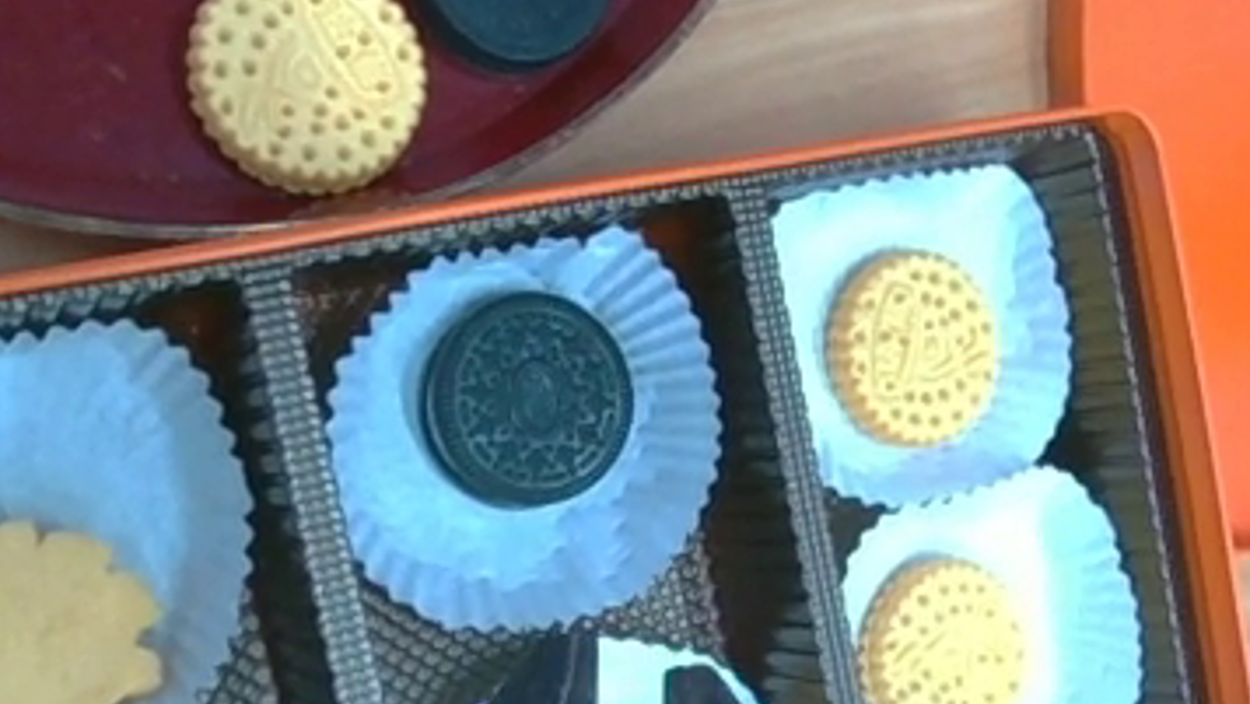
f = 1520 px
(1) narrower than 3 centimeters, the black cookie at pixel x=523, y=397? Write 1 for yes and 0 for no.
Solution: 0
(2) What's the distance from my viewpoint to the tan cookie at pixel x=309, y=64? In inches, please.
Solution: 12.0 inches from the camera.
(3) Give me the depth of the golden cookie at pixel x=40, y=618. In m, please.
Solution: The golden cookie at pixel x=40, y=618 sits about 0.276 meters away.
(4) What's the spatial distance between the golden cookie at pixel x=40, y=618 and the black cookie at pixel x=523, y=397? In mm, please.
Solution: Around 106 millimeters, point to point.
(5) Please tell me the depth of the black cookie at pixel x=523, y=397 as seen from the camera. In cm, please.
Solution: The black cookie at pixel x=523, y=397 sits about 32.2 centimeters away.
